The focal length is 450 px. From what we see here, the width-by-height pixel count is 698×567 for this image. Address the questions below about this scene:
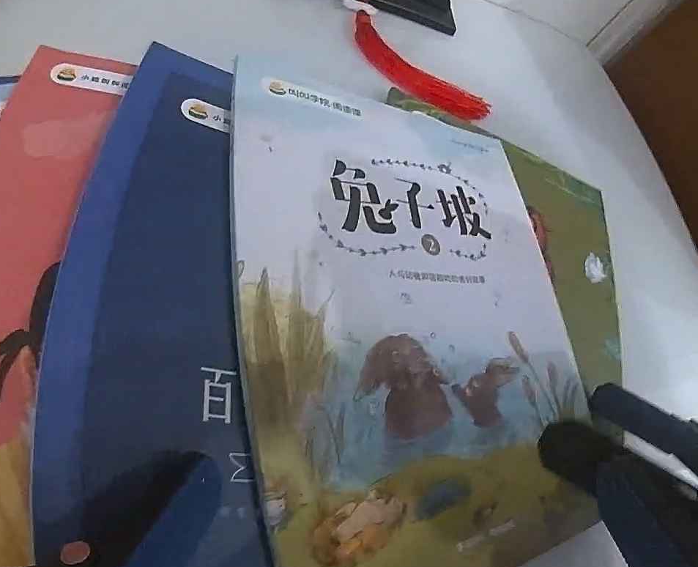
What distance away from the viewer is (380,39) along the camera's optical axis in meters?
0.27

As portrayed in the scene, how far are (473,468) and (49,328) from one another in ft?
0.49

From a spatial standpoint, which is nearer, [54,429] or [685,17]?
[54,429]

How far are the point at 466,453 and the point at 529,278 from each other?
102 millimetres

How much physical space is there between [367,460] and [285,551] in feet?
0.13

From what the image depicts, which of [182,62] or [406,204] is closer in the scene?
[182,62]

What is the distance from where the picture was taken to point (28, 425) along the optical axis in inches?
3.69

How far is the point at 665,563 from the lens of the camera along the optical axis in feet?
0.19

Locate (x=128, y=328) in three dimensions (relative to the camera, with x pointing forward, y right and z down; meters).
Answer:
(0.111, -0.060, 0.011)

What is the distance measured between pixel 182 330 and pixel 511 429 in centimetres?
13.2

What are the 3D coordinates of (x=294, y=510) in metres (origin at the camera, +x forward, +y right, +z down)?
(0.115, -0.017, 0.063)

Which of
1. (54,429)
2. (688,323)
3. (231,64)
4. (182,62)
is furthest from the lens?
(688,323)

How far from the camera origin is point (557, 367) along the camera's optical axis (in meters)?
0.20

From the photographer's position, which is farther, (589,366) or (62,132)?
(589,366)

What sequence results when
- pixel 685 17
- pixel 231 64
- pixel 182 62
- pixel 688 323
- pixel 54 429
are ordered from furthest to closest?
1. pixel 685 17
2. pixel 688 323
3. pixel 231 64
4. pixel 182 62
5. pixel 54 429

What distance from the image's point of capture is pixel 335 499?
123 millimetres

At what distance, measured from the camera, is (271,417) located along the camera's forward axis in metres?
0.12

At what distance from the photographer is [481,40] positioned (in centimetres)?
34.4

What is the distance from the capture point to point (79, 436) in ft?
0.30

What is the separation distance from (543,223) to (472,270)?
84mm

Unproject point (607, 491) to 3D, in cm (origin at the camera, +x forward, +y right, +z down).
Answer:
(8.8, 6.3, 5.1)

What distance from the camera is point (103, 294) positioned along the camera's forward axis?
11.0 cm

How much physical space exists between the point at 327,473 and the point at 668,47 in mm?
564
